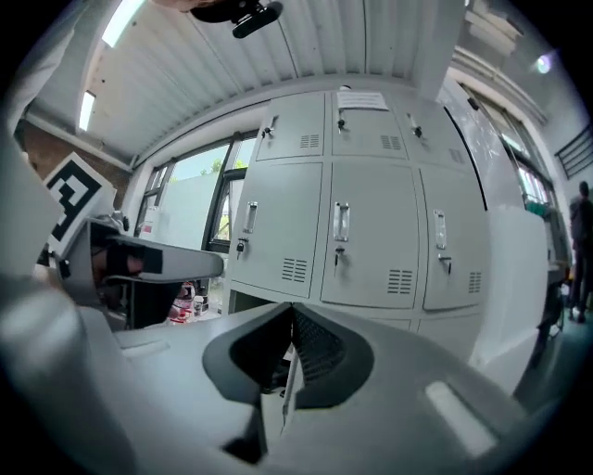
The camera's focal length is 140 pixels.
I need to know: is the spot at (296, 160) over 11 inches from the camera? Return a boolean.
true
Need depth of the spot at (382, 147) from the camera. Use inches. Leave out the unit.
14.8
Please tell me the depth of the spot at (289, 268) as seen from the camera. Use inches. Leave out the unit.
15.2
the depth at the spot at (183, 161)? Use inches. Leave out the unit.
78.7
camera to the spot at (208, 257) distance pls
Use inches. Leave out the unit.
4.7
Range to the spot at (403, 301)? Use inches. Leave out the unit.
11.4
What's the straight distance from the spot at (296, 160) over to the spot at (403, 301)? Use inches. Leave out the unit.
20.9
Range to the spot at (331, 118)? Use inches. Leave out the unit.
17.7
